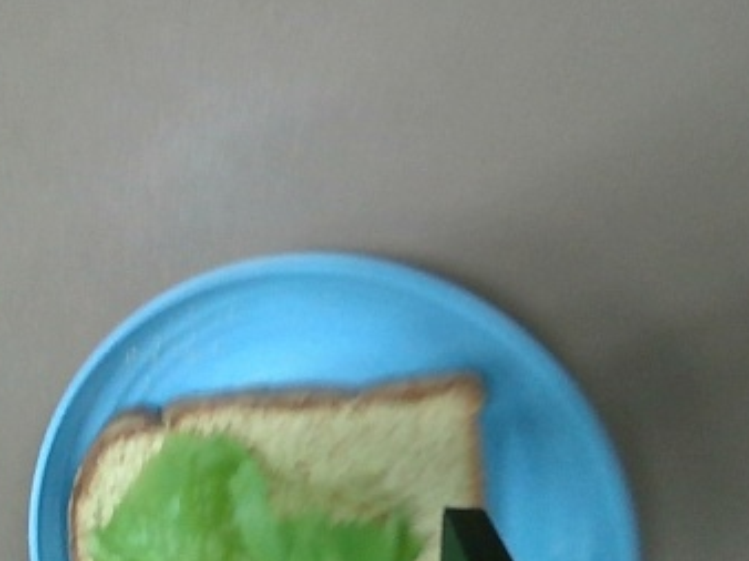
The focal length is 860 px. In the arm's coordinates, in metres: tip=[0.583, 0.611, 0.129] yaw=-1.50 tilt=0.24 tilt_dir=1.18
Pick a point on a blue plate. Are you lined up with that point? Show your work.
Blue plate: at (282, 320)
Where the gripper would land: (292, 403)
Gap right in the picture: about -0.004 m
Gap up in the picture: about 0.024 m
Picture right, in the arm's axes = (cos(yaw), sin(yaw)) = (cos(-1.50), sin(-1.50)) = (0.071, -0.997)
Picture up, in the arm's axes = (-sin(yaw), cos(yaw)) = (0.997, 0.071)
Move = gap right * picture right + gap up * picture up = -0.004 * (0.071, -0.997) + 0.024 * (0.997, 0.071) = (0.024, 0.006) m
Goal = tip + move = (0.583, 0.611) + (0.024, 0.006) = (0.607, 0.617) m
Length of the move = sqrt(0.024^2 + 0.006^2) = 0.025 m
Lined up (within 0.02 m)? 0.025 >= 0.02, so no
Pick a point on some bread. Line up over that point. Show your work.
Bread: at (351, 453)
Where the gripper would land: (292, 403)
Gap right in the picture: about 0.018 m
Gap up in the picture: about -0.015 m
Picture right, in the arm's axes = (cos(yaw), sin(yaw)) = (cos(-1.50), sin(-1.50)) = (0.071, -0.997)
Picture up, in the arm's axes = (-sin(yaw), cos(yaw)) = (0.997, 0.071)
Move = gap right * picture right + gap up * picture up = 0.018 * (0.071, -0.997) + (-0.015) * (0.997, 0.071) = (-0.014, -0.019) m
Goal = tip + move = (0.583, 0.611) + (-0.014, -0.019) = (0.569, 0.592) m
Length of the move = sqrt((-0.014)^2 + (-0.019)^2) = 0.024 m
Lined up to begin with (within 0.02 m)? 0.024 >= 0.02, so no
